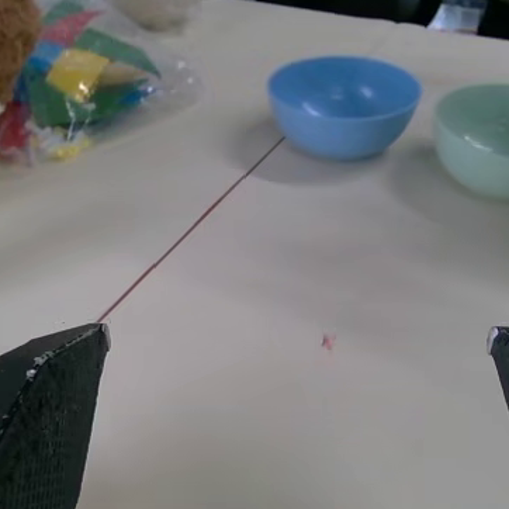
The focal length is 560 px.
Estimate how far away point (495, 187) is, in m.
0.387
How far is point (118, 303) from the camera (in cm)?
33.4
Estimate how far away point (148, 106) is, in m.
0.502
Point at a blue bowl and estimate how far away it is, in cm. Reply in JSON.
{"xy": [331, 104], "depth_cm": 47.4}
